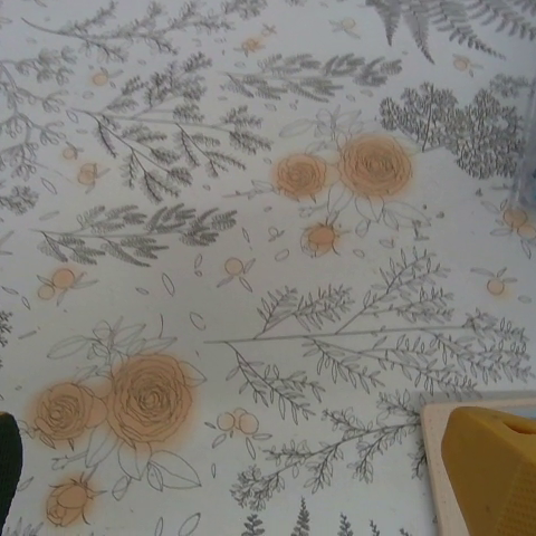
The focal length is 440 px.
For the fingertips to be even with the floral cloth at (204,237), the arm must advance 151 mm.
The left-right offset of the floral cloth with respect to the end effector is 12 mm left.
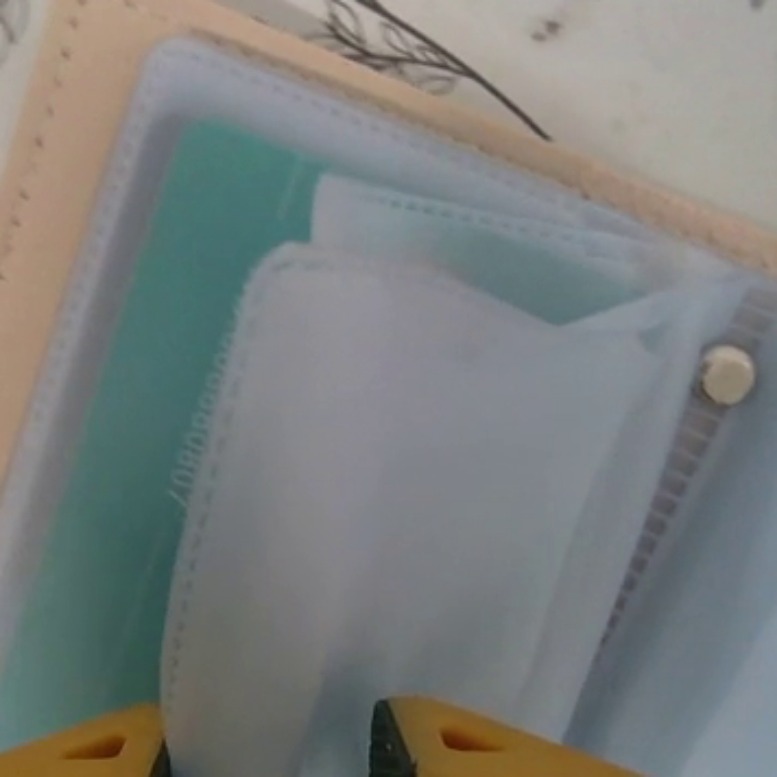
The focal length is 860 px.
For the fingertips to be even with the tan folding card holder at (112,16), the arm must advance 36 mm.
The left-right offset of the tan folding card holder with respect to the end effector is 19 mm left.
